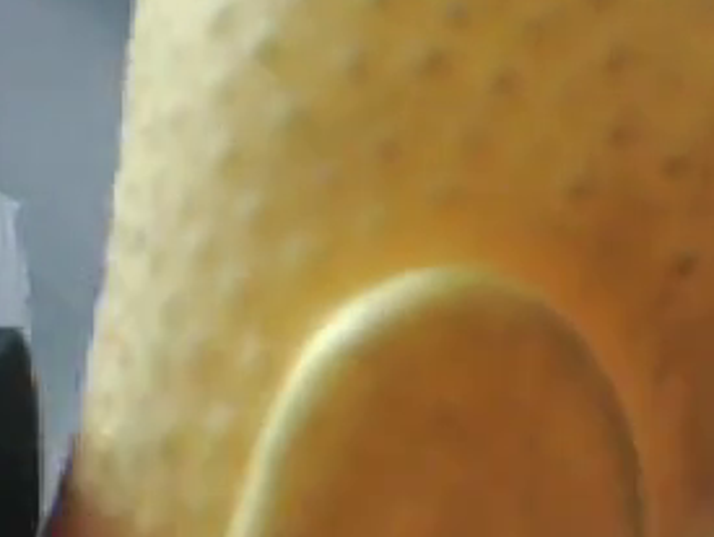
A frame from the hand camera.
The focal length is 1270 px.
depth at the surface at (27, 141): 33.9 inches
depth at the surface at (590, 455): 3.6 inches
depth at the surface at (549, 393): 3.6 inches
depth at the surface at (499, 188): 3.6 inches
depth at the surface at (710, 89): 3.6 inches
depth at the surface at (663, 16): 3.6 inches
